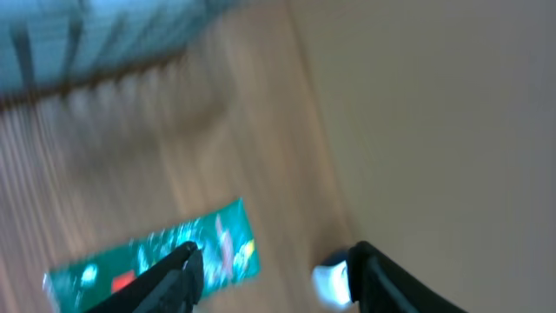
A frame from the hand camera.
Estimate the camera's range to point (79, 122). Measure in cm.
Roughly 39.2 cm from the viewpoint.
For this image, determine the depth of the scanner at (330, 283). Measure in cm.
Somewhere near 59.9 cm.
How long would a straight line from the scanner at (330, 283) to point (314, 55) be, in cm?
It comes to 50.9 cm.
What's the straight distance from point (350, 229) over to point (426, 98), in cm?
Estimated: 38.1 cm.
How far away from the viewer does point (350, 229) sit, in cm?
73.2 cm, roughly.
